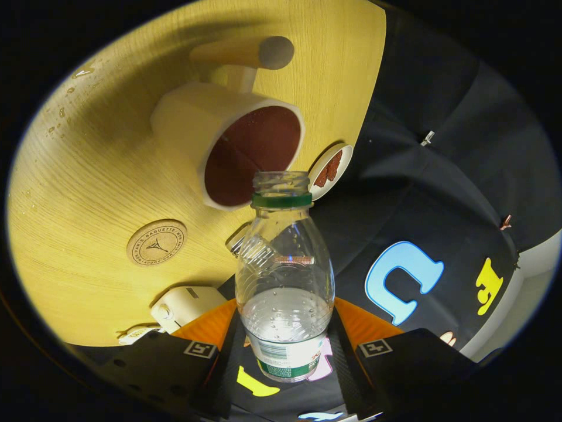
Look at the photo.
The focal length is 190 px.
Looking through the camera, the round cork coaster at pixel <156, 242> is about 0.221 meters away.
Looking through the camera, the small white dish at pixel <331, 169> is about 0.518 meters away.
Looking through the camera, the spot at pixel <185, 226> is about 0.258 meters away.
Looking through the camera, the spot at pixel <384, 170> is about 0.757 meters away.
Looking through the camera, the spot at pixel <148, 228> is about 0.196 meters away.
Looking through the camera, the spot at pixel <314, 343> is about 0.093 meters away.
